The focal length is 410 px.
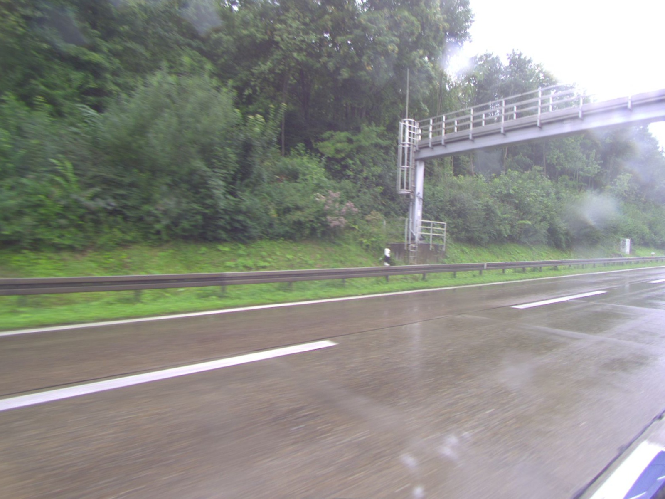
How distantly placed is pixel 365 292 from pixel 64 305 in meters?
7.53

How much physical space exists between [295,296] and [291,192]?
752 centimetres

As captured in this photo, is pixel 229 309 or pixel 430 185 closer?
pixel 229 309

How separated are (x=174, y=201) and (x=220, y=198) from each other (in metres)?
1.51

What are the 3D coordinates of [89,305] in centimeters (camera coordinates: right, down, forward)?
(-508, 112, 878)

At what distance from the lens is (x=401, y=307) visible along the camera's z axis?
31.6 ft

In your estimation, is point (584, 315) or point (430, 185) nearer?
point (584, 315)

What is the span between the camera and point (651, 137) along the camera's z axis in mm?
62307

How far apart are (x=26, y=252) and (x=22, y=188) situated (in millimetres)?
1703

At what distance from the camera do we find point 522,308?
961cm

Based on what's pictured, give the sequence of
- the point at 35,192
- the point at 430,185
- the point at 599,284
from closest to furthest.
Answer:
the point at 35,192 → the point at 599,284 → the point at 430,185

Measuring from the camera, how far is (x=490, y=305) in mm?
10006

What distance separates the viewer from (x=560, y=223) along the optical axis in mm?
33767

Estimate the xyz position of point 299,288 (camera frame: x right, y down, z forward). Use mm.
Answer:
(-949, 1078, 11949)

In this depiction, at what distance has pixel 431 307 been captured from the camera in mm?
9621

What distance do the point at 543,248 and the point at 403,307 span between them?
25.8 meters

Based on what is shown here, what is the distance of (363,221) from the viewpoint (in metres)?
19.9

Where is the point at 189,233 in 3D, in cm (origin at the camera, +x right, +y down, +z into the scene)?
(-500, -55, 1463)

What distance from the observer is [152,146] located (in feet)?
47.4

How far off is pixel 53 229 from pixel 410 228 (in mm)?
14777

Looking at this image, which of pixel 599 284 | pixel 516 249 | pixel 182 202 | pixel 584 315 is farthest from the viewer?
pixel 516 249

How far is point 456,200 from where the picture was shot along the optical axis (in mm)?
25248
